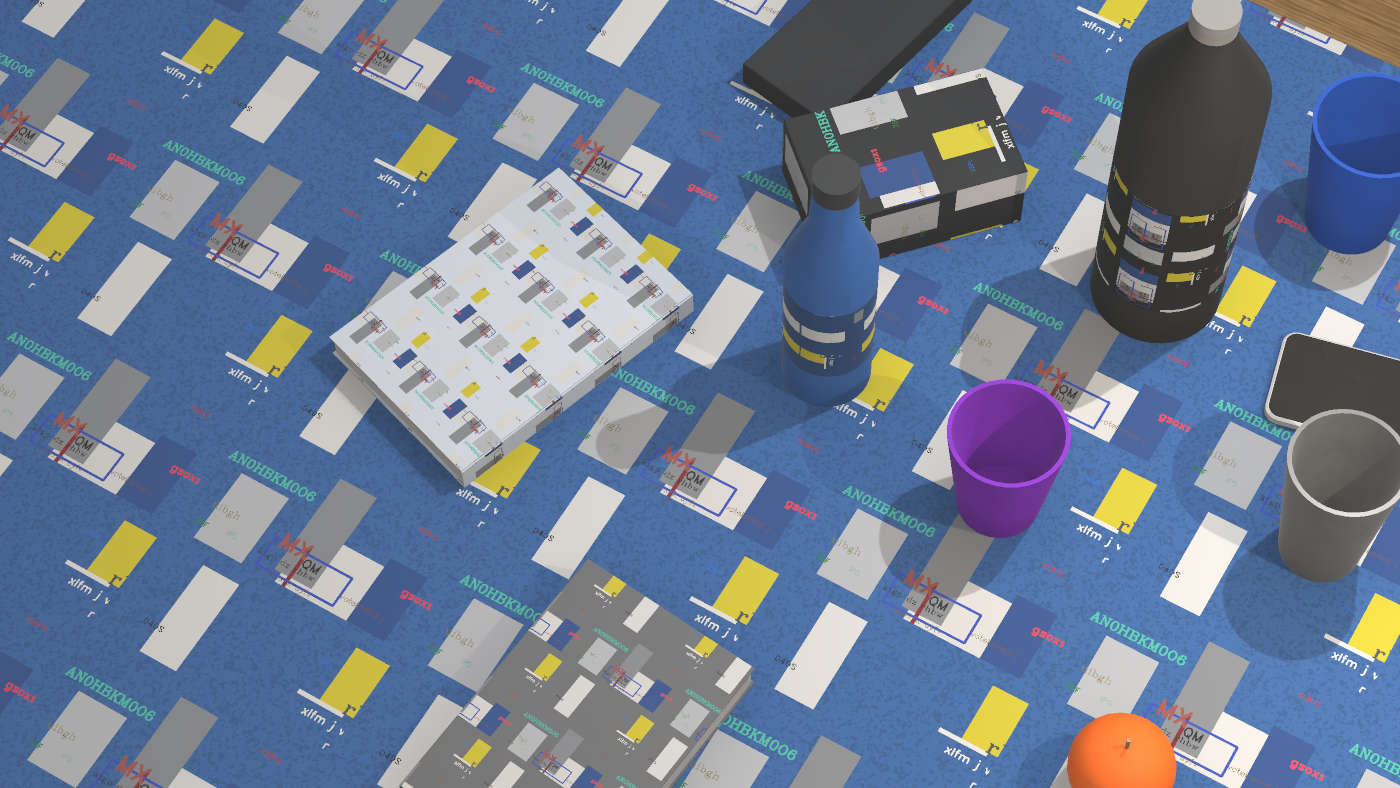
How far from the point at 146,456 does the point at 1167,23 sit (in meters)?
0.776

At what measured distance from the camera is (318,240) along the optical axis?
2.159 meters

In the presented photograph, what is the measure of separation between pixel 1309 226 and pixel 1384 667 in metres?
0.326

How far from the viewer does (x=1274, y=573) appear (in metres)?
2.028

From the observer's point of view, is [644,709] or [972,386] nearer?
[644,709]

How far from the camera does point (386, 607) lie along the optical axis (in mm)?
2021

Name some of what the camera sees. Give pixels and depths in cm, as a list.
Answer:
- box (917, 161): 211.3 cm

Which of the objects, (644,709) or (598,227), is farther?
(598,227)

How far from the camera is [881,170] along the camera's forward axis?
83.07 inches

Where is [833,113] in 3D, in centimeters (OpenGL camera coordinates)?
(9.0, 18.9, -213.3)

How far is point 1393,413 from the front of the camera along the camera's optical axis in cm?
207.6

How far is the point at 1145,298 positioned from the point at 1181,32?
0.767 ft

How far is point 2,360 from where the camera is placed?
211.4 centimetres

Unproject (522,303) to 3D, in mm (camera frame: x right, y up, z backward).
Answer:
(-118, 60, -2108)

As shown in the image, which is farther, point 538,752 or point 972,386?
point 972,386

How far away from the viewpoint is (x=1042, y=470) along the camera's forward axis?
2.033m

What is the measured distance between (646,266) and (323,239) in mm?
225

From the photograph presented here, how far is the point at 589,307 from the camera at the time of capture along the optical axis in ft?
6.910
